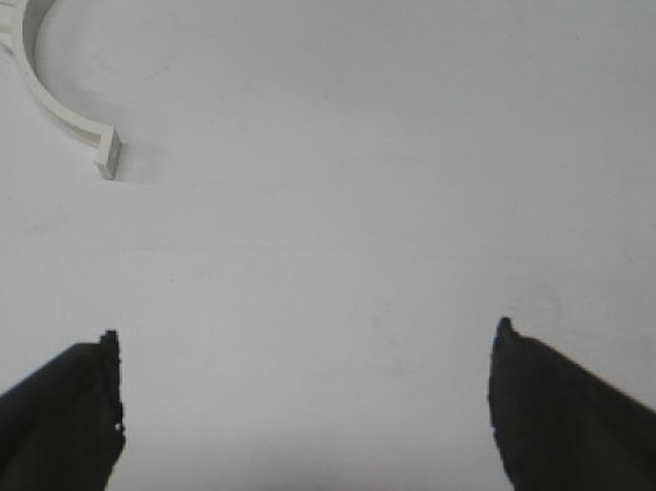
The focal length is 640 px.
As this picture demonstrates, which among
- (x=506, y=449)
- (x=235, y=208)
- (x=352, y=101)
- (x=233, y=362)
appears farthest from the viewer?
(x=352, y=101)

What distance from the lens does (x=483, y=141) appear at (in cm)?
36.0

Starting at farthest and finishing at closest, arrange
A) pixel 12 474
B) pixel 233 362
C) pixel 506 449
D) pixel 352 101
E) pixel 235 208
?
pixel 352 101 → pixel 235 208 → pixel 233 362 → pixel 506 449 → pixel 12 474

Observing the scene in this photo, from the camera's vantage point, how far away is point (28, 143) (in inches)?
12.82

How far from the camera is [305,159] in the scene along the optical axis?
0.344 m

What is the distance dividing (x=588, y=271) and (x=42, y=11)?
12.76 inches

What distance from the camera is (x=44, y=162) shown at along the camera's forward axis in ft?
1.063

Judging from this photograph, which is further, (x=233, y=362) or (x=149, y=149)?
(x=149, y=149)

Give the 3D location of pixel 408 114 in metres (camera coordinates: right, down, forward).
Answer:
(0.044, -0.073, 0.359)

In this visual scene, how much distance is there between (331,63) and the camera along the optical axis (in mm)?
362

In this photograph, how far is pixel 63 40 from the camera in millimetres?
345

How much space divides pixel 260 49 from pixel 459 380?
0.679 ft

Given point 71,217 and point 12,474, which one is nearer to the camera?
point 12,474

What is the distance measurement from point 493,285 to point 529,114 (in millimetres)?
103

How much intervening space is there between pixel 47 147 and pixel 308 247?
0.470 ft

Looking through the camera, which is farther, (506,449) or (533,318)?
(533,318)

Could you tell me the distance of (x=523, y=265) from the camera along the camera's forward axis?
34.3 centimetres

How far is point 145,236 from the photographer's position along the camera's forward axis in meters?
0.321

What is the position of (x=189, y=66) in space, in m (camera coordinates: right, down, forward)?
(-0.076, -0.098, 0.350)

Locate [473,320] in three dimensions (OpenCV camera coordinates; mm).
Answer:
(74, 38, 332)

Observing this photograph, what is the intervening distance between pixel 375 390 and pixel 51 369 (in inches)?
9.15

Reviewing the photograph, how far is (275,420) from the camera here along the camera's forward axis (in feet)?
1.002

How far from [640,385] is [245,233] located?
8.40 inches
